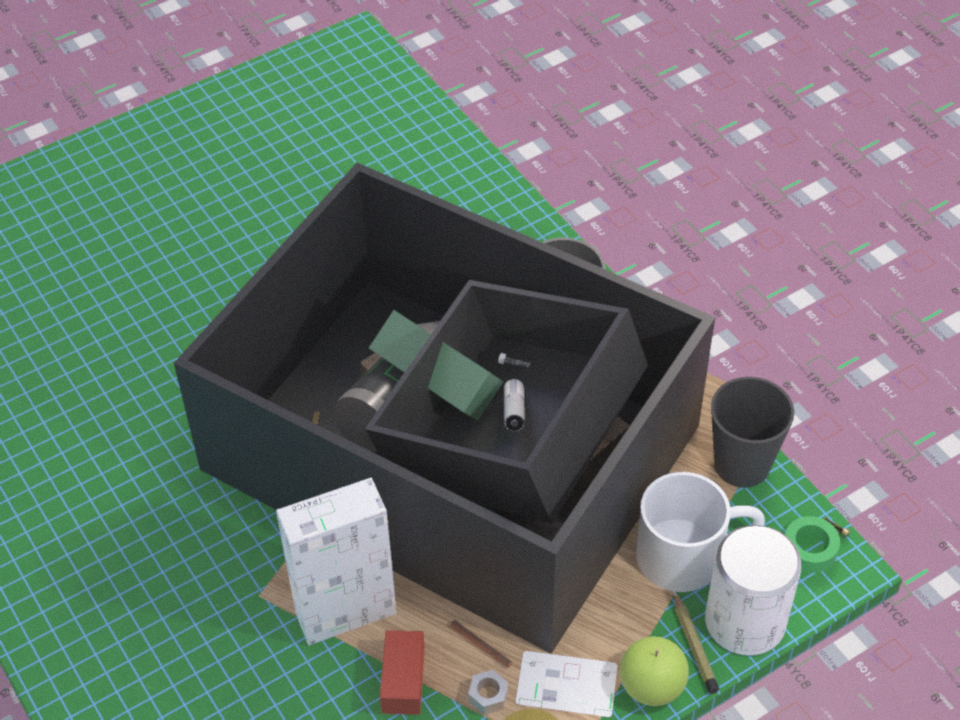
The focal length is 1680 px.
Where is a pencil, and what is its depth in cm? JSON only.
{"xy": [696, 646], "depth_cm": 152.6}
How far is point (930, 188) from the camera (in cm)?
308.7
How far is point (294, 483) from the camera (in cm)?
157.3
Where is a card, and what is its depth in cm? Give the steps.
Location: (567, 684)
Edge pixels: (520, 677), (614, 690)
Apparent size = √((614 − 520)² + (690 − 677)²) = 95 px
True size ≈ 8.5 cm
Distance = focal length × true size / apparent size = 1680 × 8.5 / 95 = 150.3 cm
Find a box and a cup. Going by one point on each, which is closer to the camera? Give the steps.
Box: at (402, 672), depth ≈ 148.9 cm
Cup: at (749, 420), depth ≈ 165.2 cm
Depths: 148.9 < 165.2
Closer to the camera: box
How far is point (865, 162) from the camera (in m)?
3.131
